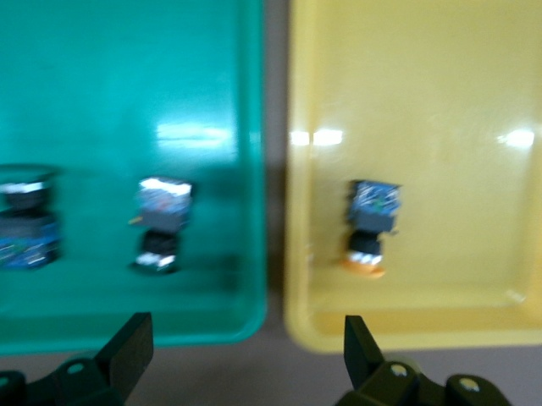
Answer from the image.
Operator: At what distance from the camera does the yellow-capped button at pixel x=371, y=224 appear (centimetres)?
Robot: 26.6 cm.
Operator: Side offset from my fingertips to the yellow-capped button at pixel x=371, y=224 (centimetres)?
Robot: Right by 9.1 cm.
Operator: Going by the picture from the wrist, should the gripper shift up or shift down to point at the yellow-capped button at pixel x=371, y=224?
Robot: Up.
